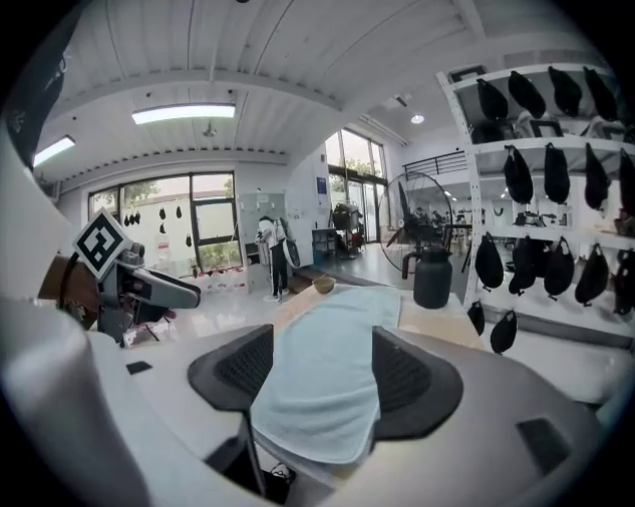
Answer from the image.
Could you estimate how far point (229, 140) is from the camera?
Approximately 2.25 m.

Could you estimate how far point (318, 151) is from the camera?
Approximately 3.77 m.

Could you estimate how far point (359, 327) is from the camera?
Approximately 0.43 m.

